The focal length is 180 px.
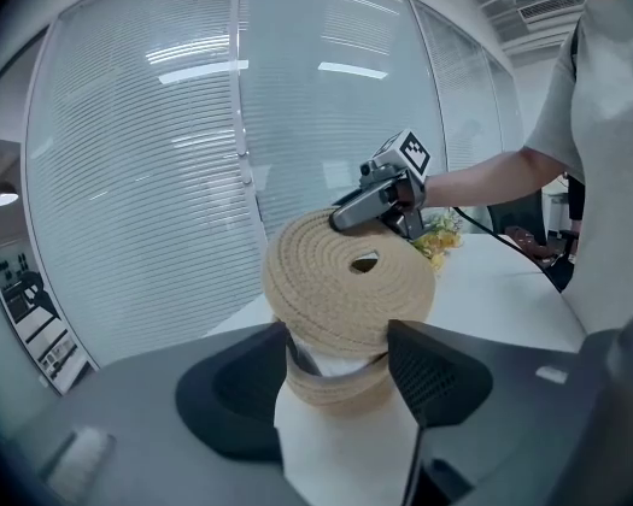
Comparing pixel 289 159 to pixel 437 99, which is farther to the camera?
pixel 437 99

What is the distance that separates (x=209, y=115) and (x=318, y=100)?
41.0 cm

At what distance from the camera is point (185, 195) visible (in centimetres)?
54.8

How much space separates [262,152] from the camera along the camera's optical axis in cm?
58.0

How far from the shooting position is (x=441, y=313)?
0.816 ft

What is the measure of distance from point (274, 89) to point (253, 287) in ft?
2.471

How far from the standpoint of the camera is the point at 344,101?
1.949ft

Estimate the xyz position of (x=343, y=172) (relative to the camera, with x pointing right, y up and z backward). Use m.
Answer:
(0.103, 0.327, -0.689)

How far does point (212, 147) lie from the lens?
527 millimetres

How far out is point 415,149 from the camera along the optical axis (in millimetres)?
210

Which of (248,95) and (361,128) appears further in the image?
(361,128)

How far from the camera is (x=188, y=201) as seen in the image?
21.98 inches

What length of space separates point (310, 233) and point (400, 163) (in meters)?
0.157

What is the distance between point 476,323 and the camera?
206mm

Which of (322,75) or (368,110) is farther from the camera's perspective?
(368,110)

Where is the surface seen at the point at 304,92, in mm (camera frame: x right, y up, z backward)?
(-67, 610, -544)

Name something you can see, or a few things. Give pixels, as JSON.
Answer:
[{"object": "woven-rope box", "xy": [334, 384]}]

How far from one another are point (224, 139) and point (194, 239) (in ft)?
1.184
